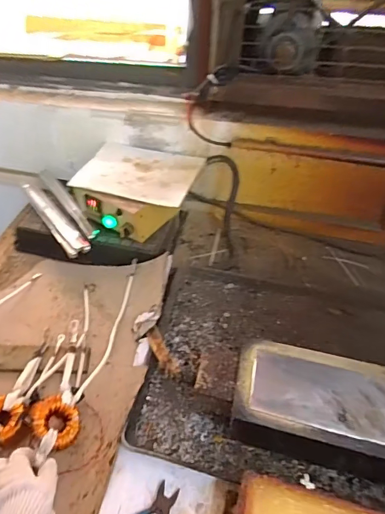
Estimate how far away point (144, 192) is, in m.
0.910
